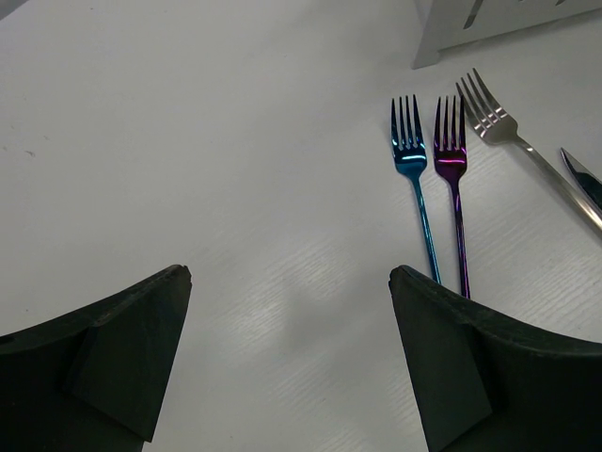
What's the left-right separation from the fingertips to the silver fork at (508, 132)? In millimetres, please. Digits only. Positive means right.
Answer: +160
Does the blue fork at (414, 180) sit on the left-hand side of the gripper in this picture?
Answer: No
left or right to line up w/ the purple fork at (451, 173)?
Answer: right
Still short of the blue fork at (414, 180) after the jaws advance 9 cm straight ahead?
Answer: Yes
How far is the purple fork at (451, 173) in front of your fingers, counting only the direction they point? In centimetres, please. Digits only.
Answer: 12.4
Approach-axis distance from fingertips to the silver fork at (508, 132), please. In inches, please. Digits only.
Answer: 5.8
